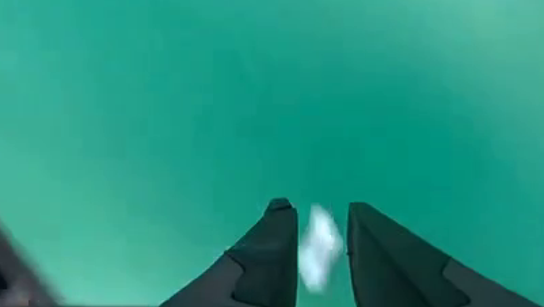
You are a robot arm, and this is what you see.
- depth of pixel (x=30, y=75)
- 9.5 in
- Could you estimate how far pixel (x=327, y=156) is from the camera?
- 7.3 in
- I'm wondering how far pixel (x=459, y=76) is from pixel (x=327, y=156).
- 2.4 in
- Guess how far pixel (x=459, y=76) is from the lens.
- 6.5 in
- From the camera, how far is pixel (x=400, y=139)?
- 6.8 in
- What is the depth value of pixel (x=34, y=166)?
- 9.8 in
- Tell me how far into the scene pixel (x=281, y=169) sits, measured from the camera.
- 7.6 in
